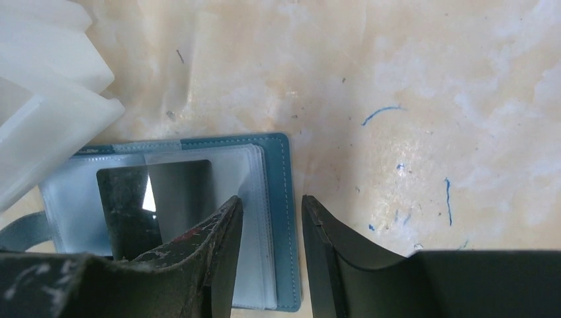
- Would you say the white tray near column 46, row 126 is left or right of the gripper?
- left
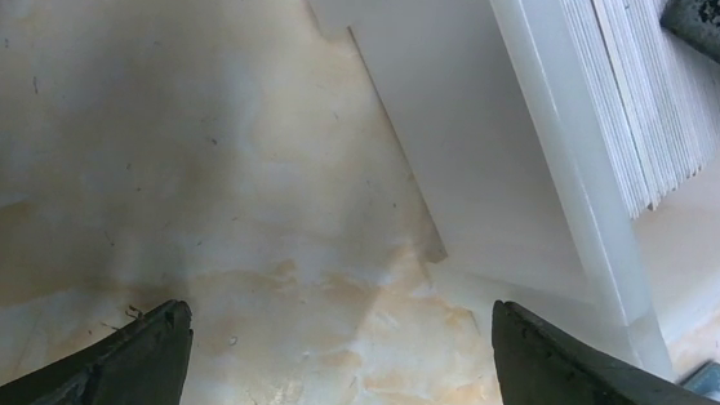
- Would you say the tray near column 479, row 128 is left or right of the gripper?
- right
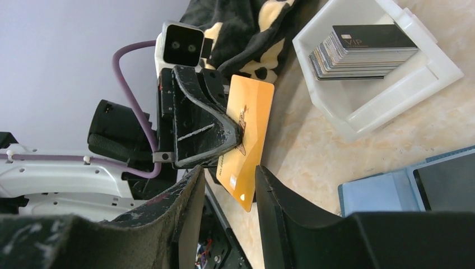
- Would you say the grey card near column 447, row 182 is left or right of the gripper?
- right
